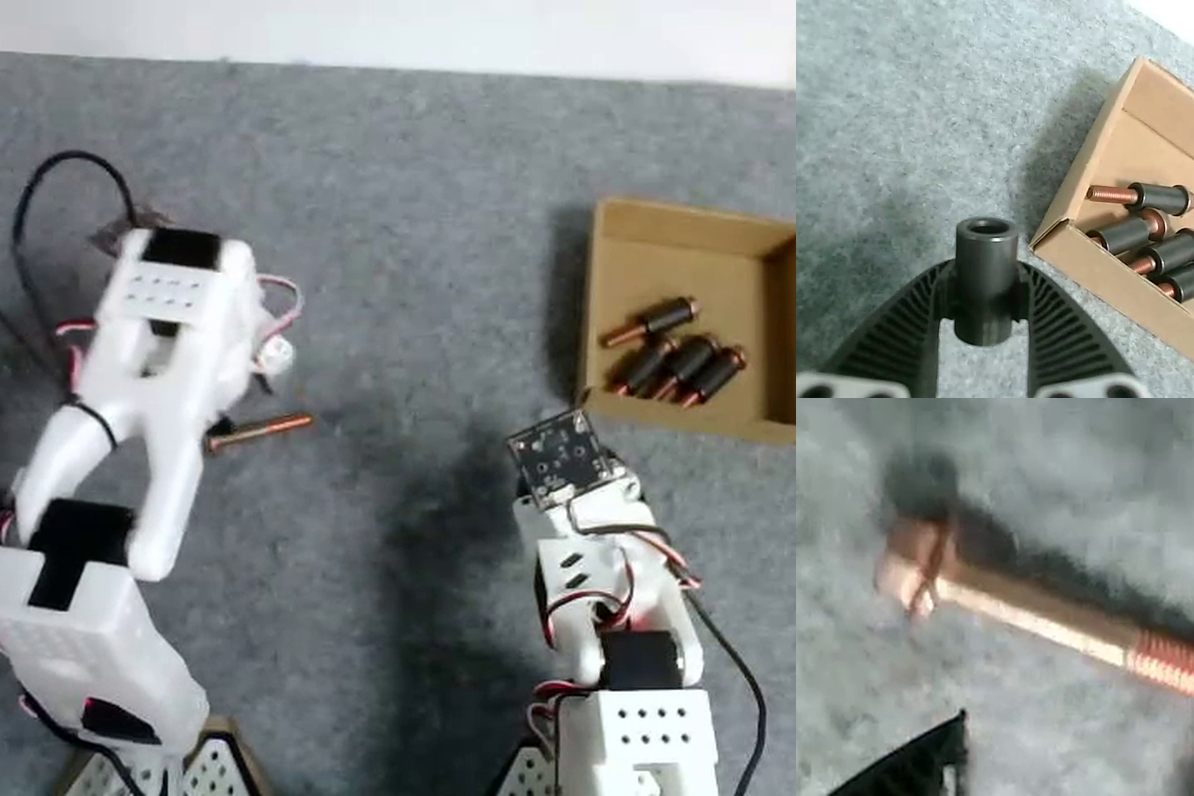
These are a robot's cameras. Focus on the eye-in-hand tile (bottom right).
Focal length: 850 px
- estimated depth of pixel (1119,723) (m): 0.18
- the bolt near (1059,614) camera depth (m): 0.16
- pixel (1108,659) range from camera (m): 0.17
- pixel (1072,408) depth (m): 0.15
- pixel (930,546) distance from viewpoint (m): 0.16
- depth at pixel (824,710) (m): 0.18
- pixel (813,483) depth (from camera) (m): 0.16
